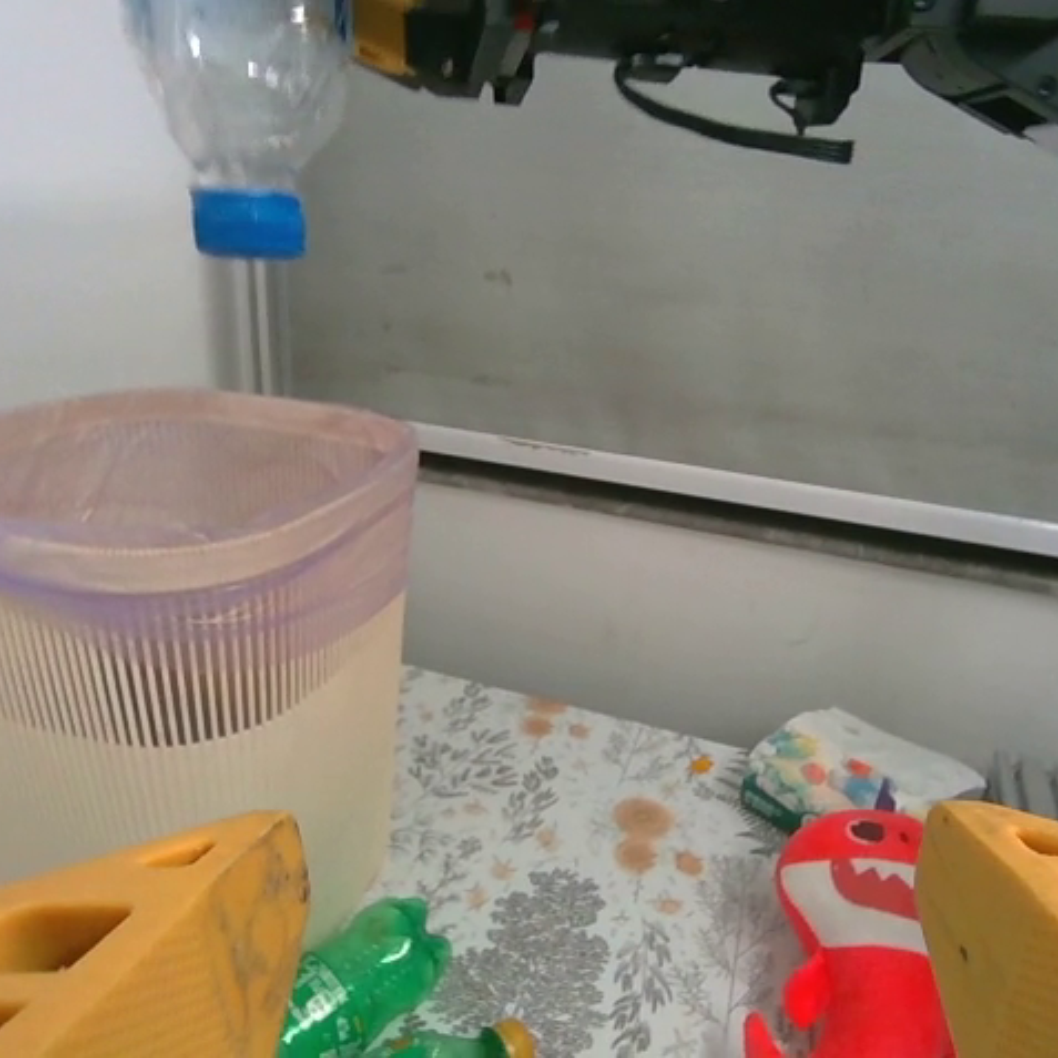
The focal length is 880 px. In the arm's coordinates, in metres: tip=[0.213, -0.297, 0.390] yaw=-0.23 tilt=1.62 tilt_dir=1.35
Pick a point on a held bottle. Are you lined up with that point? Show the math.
Held bottle: at (249, 107)
Spot straight below the gripper: below the image
Offset right in the image ≈ -0.112 m
Offset up in the image ≈ 0.211 m
Image right, in the arm's axes = (cos(yaw), sin(yaw)) = (cos(-0.23), sin(-0.23)) = (0.974, -0.228)
Image up, in the arm's axes = (-sin(yaw), cos(yaw)) = (0.228, 0.974)
Move = offset right · image right + offset up · image up = -0.112 · (0.974, -0.228) + 0.211 · (0.228, 0.974) = (-0.061, 0.231) m
New position = tip + move = (0.213, -0.297) + (-0.061, 0.231) = (0.152, -0.066) m
Distance to move = √((-0.061)² + 0.231²) = 0.239 m
Lined up (within 0.02 m)? 0.239 ≥ 0.02, so no
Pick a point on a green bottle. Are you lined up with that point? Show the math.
Green bottle: at (349, 981)
Spot straight below the gripper: below the image
Offset right in the image ≈ -0.120 m
Offset up in the image ≈ 0.255 m
Image right, in the arm's axes = (cos(yaw), sin(yaw)) = (cos(-0.23), sin(-0.23)) = (0.974, -0.228)
Image up, in the arm's axes = (-sin(yaw), cos(yaw)) = (0.228, 0.974)
Move = offset right · image right + offset up · image up = -0.120 · (0.974, -0.228) + 0.255 · (0.228, 0.974) = (-0.059, 0.276) m
New position = tip + move = (0.213, -0.297) + (-0.059, 0.276) = (0.154, -0.021) m
Distance to move = √((-0.059)² + 0.276²) = 0.282 m
Lined up (within 0.02 m)? 0.282 ≥ 0.02, so no
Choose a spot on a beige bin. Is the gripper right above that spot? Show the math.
Beige bin: at (138, 659)
Spot straight below the gripper: below the image
Offset right in the image ≈ -0.202 m
Offset up in the image ≈ 0.257 m
Image right, in the arm's axes = (cos(yaw), sin(yaw)) = (cos(-0.23), sin(-0.23)) = (0.974, -0.228)
Image up, in the arm's axes = (-sin(yaw), cos(yaw)) = (0.228, 0.974)
Move = offset right · image right + offset up · image up = -0.202 · (0.974, -0.228) + 0.257 · (0.228, 0.974) = (-0.138, 0.296) m
New position = tip + move = (0.213, -0.297) + (-0.138, 0.296) = (0.075, -0.001) m
Distance to move = √((-0.138)² + 0.296²) = 0.327 m
Lined up (within 0.02 m)? 0.327 ≥ 0.02, so no
